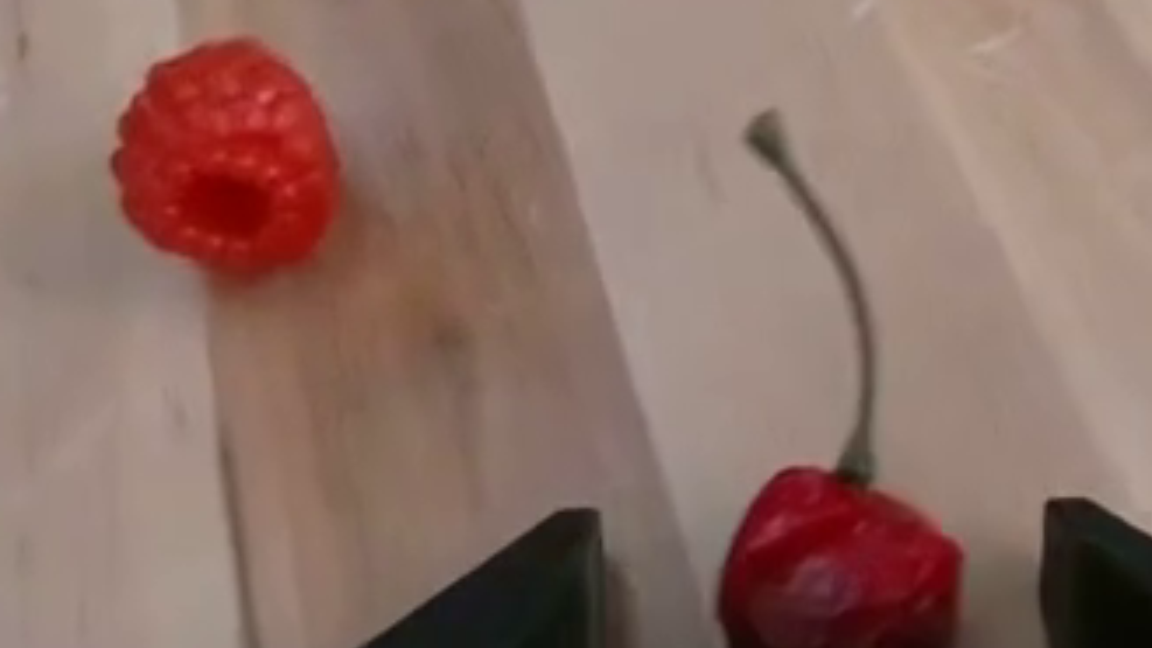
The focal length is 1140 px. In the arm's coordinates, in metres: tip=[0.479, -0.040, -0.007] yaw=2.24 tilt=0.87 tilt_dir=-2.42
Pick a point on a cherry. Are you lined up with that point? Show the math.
Cherry: pixel (835, 597)
Where the gripper would land if it went straight down: (836, 555)
Error right in the image ≈ -0.001 m
Error up in the image ≈ -0.007 m
Image right, in the arm's axes = (cos(yaw), sin(yaw)) = (cos(2.24), sin(2.24)) = (-0.620, 0.784)
Image up, in the arm's axes = (-sin(yaw), cos(yaw)) = (-0.784, -0.620)
Move = error right * image right + error up * image up = -0.001 * (-0.620, 0.784) + (-0.007) * (-0.784, -0.620) = (0.006, 0.004) m
Goal = tip + move = (0.479, -0.040) + (0.006, 0.004) = (0.485, -0.036) m
Length of the move = sqrt(0.006^2 + 0.004^2) = 0.007 m
Lined up (within 0.02 m)? 0.007 < 0.02, so yes
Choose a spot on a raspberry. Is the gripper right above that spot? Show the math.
Raspberry: pixel (229, 155)
Where the gripper would land if it went straight down: (836, 555)
Error right in the image ≈ -0.061 m
Error up in the image ≈ 0.038 m
Image right, in the arm's axes = (cos(yaw), sin(yaw)) = (cos(2.24), sin(2.24)) = (-0.620, 0.784)
Image up, in the arm's axes = (-sin(yaw), cos(yaw)) = (-0.784, -0.620)
Move = error right * image right + error up * image up = -0.061 * (-0.620, 0.784) + 0.038 * (-0.784, -0.620) = (0.008, -0.071) m
Goal = tip + move = (0.479, -0.040) + (0.008, -0.071) = (0.487, -0.111) m
Length of the move = sqrt(0.008^2 + (-0.071)^2) = 0.071 m
Lined up (within 0.02 m)? 0.071 >= 0.02, so no
